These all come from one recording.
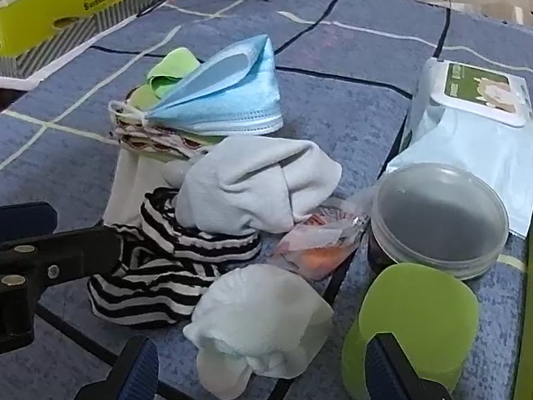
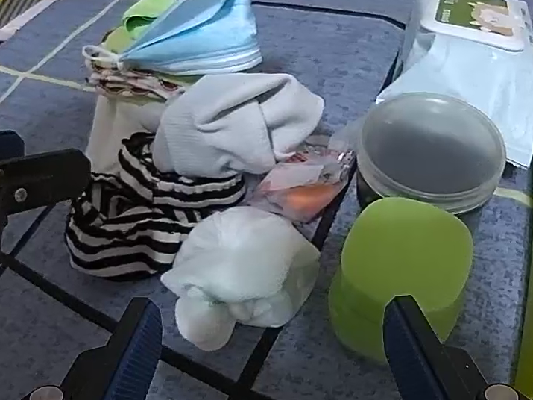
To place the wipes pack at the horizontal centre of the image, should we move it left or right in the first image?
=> Left.
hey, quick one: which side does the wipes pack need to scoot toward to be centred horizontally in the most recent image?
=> Left.
